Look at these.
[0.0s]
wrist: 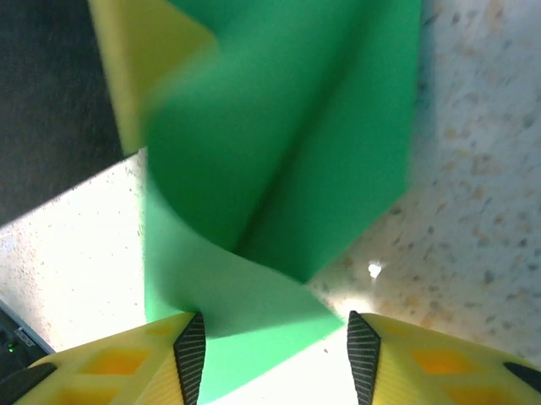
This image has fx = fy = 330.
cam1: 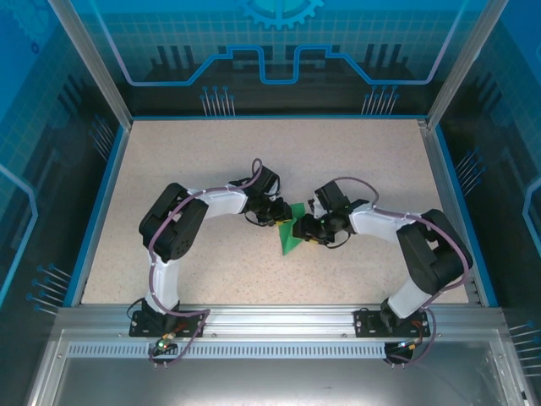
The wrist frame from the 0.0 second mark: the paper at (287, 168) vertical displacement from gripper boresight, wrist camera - up: 0.039 m
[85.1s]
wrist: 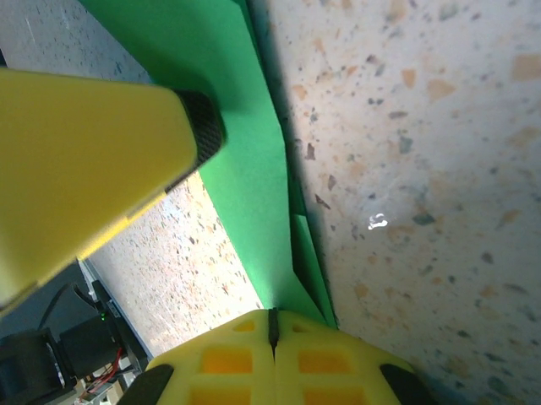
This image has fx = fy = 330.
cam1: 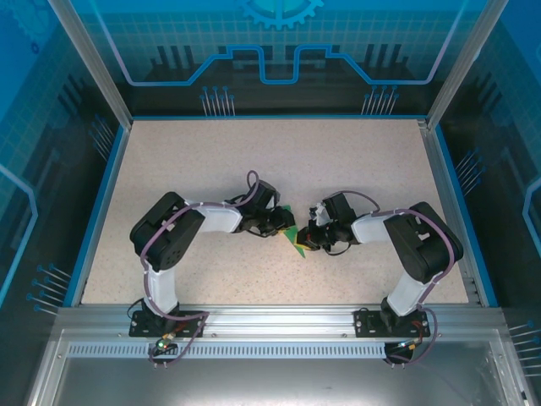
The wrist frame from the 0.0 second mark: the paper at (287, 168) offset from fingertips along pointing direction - 0.025 m
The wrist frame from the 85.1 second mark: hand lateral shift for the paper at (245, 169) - left: 0.008 m
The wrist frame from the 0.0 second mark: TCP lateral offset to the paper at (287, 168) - right: 0.003 m
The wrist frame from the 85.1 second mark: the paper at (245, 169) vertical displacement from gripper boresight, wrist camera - up: 0.045 m
